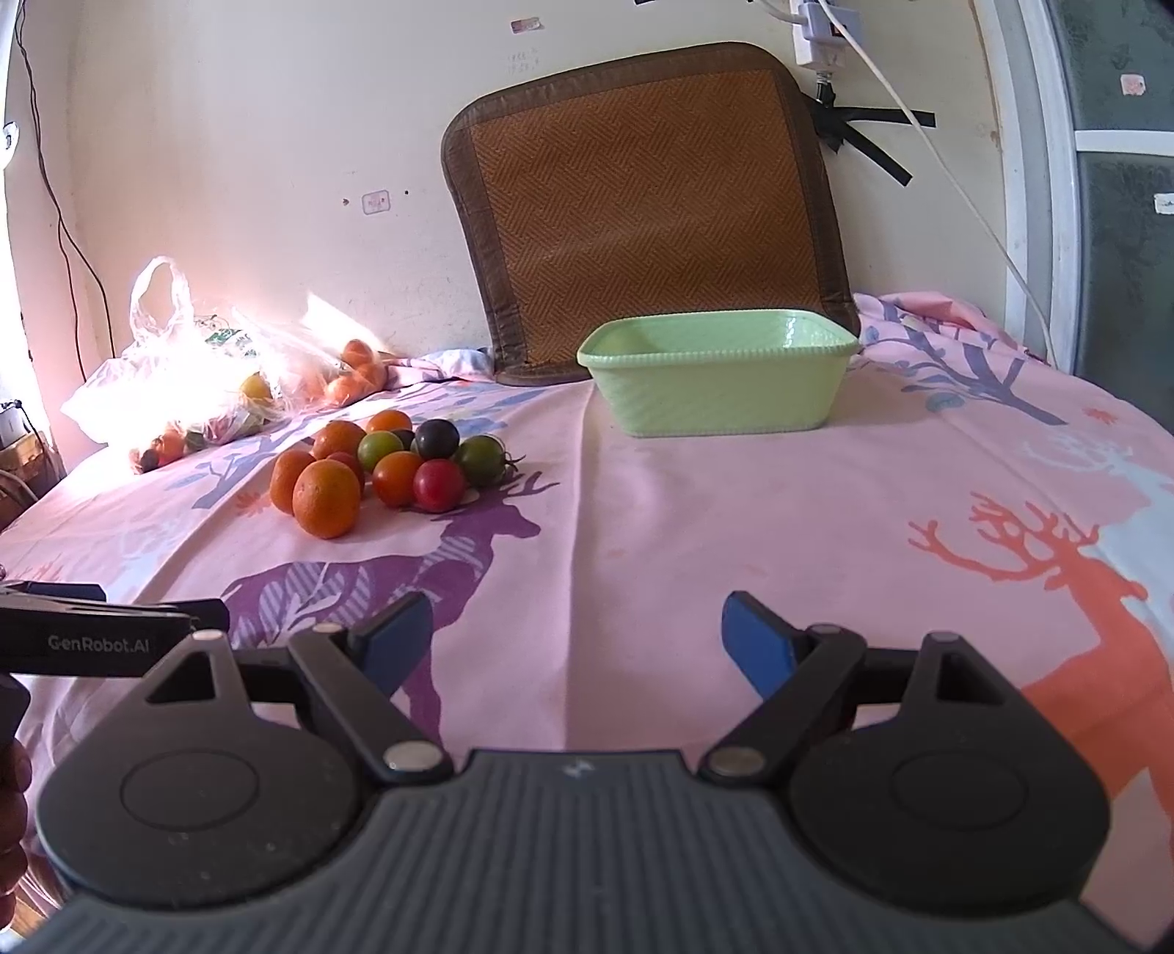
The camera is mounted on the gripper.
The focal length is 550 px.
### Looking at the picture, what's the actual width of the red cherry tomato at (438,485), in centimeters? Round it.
Best guess: 3 centimeters.

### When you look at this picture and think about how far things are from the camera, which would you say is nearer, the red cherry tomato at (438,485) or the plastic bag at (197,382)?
The red cherry tomato sits closer.

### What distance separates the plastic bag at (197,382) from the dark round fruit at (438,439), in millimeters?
Estimated: 402 millimeters.

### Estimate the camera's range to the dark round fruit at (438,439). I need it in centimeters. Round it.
Around 29 centimeters.

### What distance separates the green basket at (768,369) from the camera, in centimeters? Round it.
Looks like 29 centimeters.

